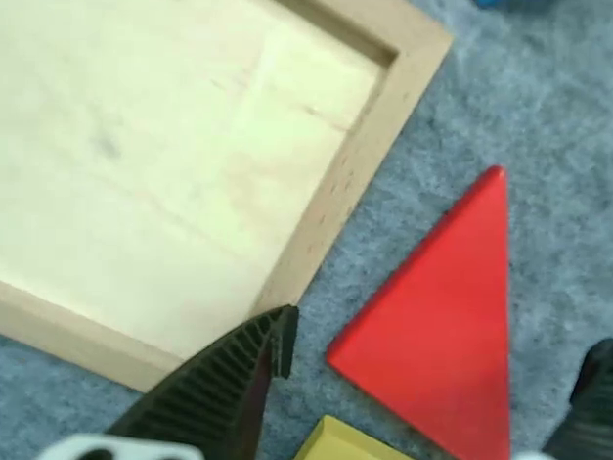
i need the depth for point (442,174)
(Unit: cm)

10.5 centimeters.

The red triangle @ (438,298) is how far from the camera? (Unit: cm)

11.0 centimeters.

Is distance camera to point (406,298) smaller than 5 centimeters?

No.

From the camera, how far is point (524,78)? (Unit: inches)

3.8 inches.

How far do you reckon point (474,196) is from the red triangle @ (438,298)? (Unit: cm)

2.7 centimeters.

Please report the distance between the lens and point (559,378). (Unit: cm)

11.9 centimeters.

